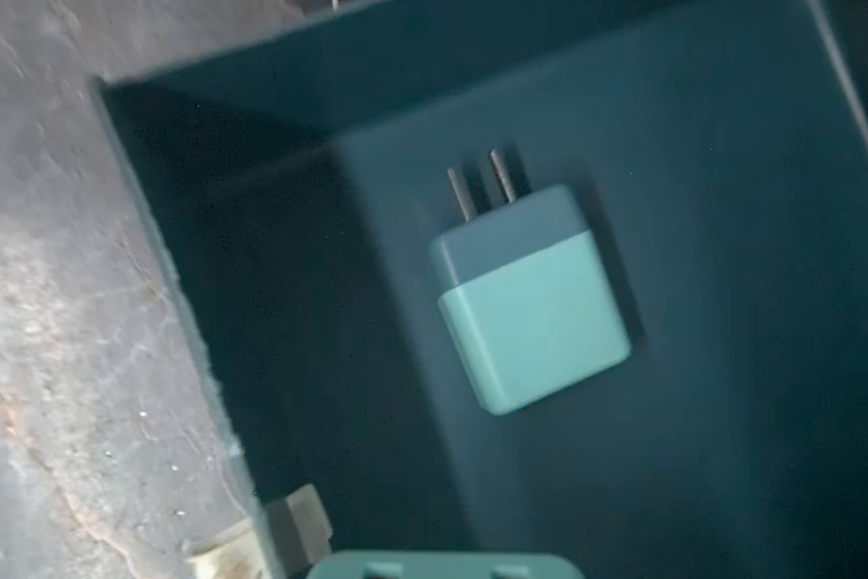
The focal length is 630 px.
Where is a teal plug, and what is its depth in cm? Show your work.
Position in the image: (530, 313)
Edges: (440, 307), (595, 242)
Size in the image = √((595 - 440)² + (307 - 242)²) = 168 px
Physical size ≈ 4.1 cm
Distance = focal length × physical size / size in the image = 630 × 4.1 / 168 = 15.4 cm
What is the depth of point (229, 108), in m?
0.148
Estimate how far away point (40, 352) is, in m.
0.175
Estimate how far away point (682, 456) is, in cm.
18.3
